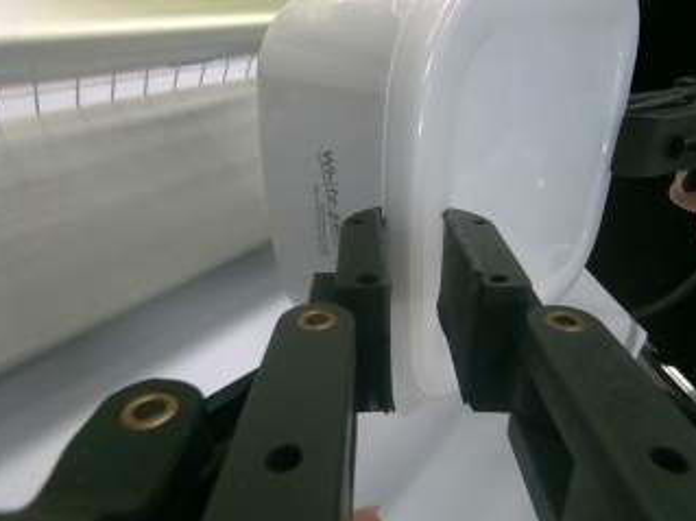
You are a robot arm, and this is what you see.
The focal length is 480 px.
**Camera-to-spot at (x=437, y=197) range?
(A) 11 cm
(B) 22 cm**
(A)

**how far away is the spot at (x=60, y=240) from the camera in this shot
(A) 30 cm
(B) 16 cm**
(A)

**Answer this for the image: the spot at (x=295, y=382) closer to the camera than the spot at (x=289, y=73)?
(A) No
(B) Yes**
(B)

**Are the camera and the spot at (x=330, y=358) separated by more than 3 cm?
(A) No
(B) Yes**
(B)

